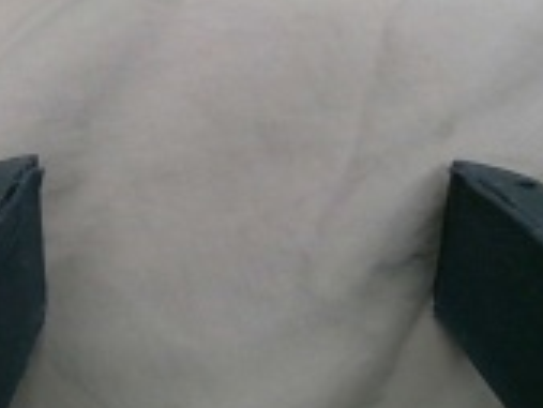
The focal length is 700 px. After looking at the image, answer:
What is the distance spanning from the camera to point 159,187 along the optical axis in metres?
0.124

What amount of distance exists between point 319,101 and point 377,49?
1.6 centimetres

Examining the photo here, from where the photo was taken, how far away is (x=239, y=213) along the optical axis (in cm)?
12.3

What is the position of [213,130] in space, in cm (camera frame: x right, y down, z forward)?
(-1.1, -1.4, 12.9)

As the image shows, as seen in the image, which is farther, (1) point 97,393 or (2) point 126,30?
(2) point 126,30

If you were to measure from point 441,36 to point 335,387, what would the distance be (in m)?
0.072

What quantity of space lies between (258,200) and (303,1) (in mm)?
46

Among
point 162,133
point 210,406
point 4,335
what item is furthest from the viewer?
point 162,133

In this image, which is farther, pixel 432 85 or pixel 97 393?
pixel 432 85

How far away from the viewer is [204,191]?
12.5 centimetres

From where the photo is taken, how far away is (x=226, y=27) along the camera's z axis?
13.9 cm

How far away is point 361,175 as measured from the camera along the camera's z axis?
0.128 m

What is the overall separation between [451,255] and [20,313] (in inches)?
2.57

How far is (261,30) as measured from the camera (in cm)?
13.9

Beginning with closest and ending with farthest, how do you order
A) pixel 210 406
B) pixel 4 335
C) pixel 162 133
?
pixel 4 335 → pixel 210 406 → pixel 162 133

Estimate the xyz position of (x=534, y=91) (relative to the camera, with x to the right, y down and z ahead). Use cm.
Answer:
(4.9, -2.1, 13.8)

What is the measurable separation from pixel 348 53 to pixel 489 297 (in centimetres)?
5.9

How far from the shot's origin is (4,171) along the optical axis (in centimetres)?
9.7

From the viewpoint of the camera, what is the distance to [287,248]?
12.0 centimetres

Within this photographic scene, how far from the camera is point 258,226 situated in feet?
0.400

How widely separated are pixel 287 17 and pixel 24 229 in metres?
0.073

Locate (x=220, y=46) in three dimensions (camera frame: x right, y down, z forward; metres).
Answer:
(-0.010, -0.031, 0.136)

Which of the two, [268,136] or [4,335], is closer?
[4,335]
